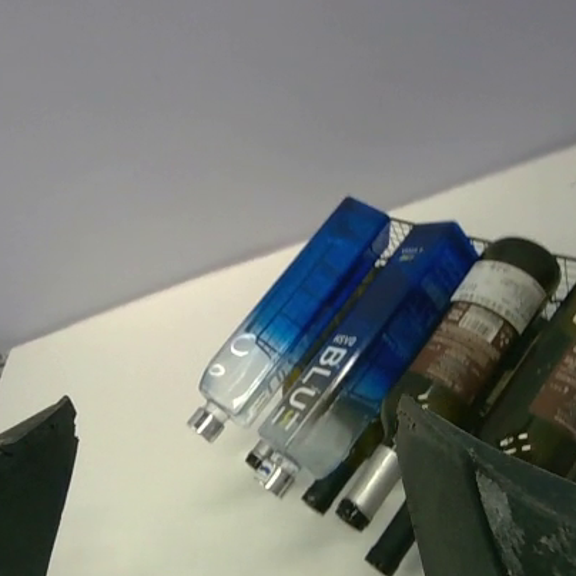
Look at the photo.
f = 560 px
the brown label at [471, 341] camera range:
0.458 m.
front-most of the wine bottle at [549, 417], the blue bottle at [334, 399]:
The wine bottle.
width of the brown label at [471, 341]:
0.057 m.
